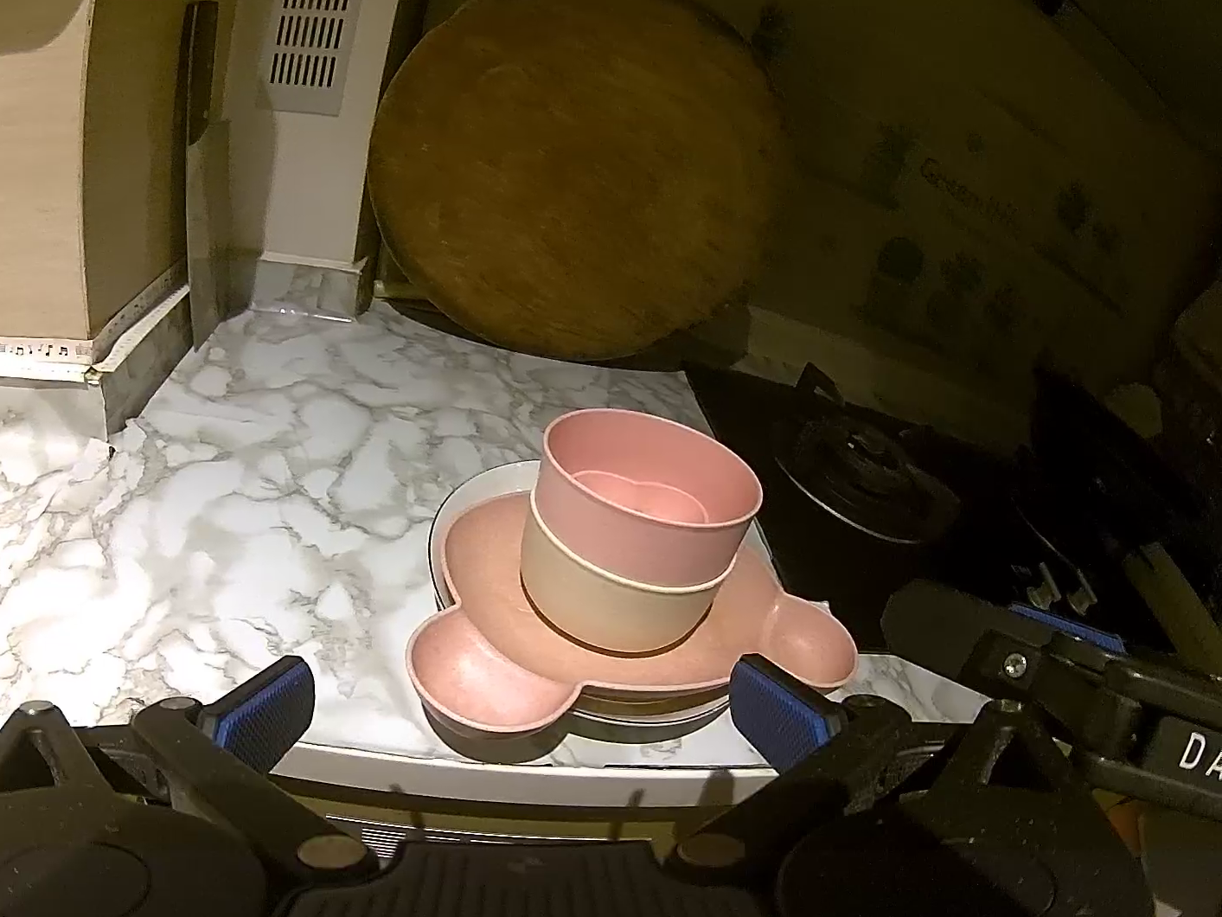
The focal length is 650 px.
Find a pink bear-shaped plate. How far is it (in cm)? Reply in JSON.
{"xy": [484, 662], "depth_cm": 29.0}
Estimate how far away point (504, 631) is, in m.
0.320
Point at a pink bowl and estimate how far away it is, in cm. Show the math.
Position in the image: (667, 525)
Edges: (544, 460), (743, 535)
Span in pixels = √((743 − 544)² + (535 − 460)²) = 213 px
Real span ≈ 9.7 cm
Distance from the camera = focal length × real span / span in pixels = 650 × 9.7 / 213 = 29.6 cm
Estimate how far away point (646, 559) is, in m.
0.282
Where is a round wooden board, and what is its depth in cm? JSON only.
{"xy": [580, 143], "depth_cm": 49.8}
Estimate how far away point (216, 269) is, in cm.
52.7
